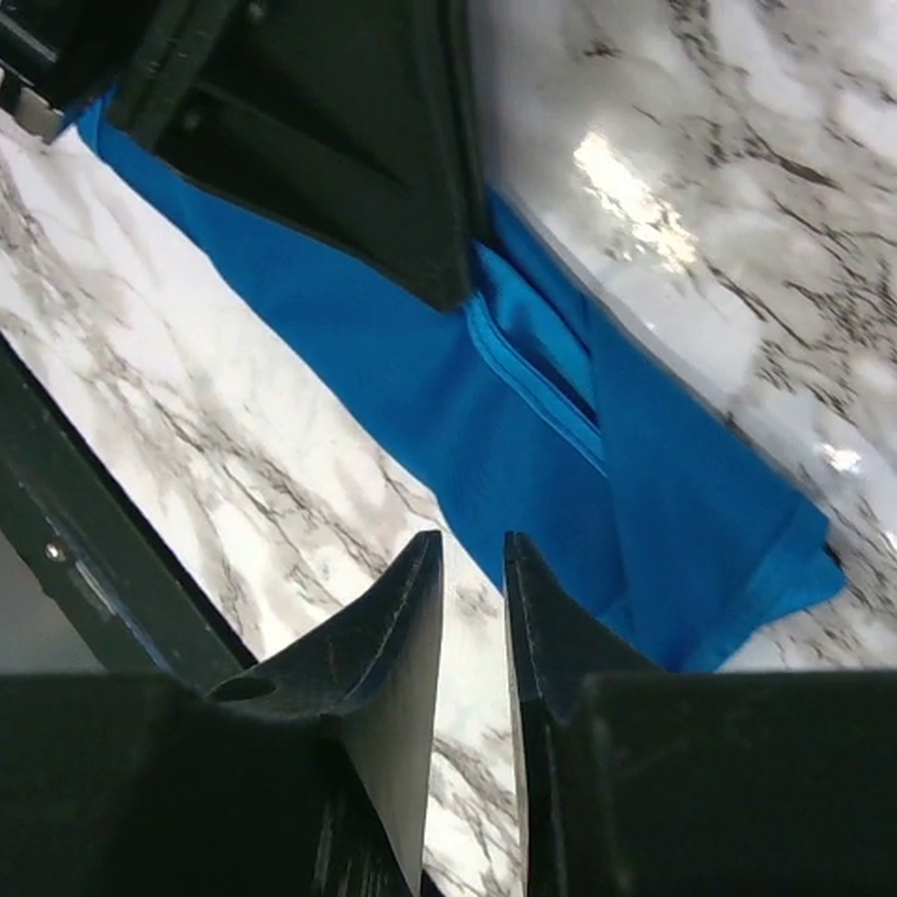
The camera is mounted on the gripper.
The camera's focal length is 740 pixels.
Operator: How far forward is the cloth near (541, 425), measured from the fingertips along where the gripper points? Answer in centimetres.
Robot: Along the tool axis, the cloth near (541, 425) sits beyond the tool tip by 4.7 centimetres.
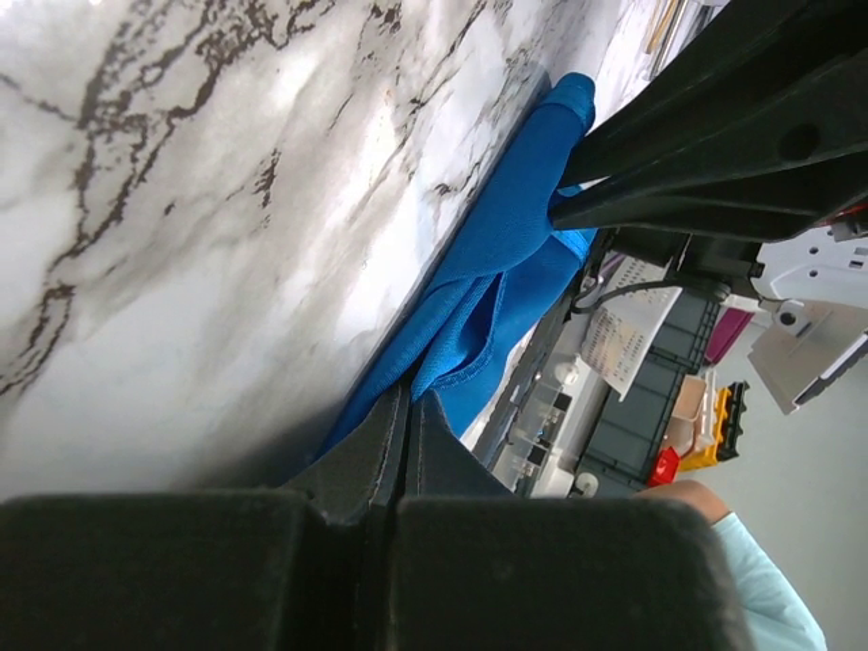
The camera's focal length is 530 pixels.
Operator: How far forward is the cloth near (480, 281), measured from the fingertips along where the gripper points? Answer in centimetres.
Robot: Along the tool axis, the cloth near (480, 281) sits beyond the tool tip by 2.5 centimetres.
